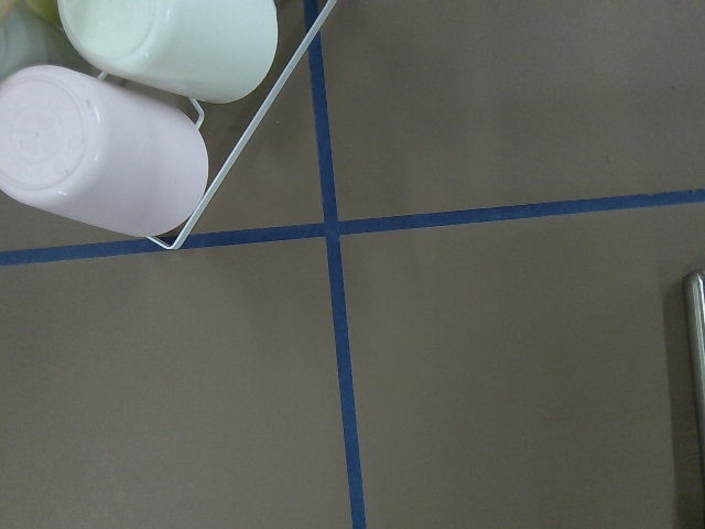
is point x=561, y=184 closer than 10 in to the camera
Answer yes or no.
Answer:
No.
What's the camera's distance to point x=246, y=267?
Answer:
14.4 in.
Depth reading at point x=469, y=351?
Answer:
14.6 in.
please estimate depth for point x=275, y=65
Answer:
14.4 in.
What distance separates point x=313, y=233 from the camera?
Answer:
14.5 in.
Between point x=313, y=233 and point x=469, y=351, what's the distance?
Answer:
5.6 in.
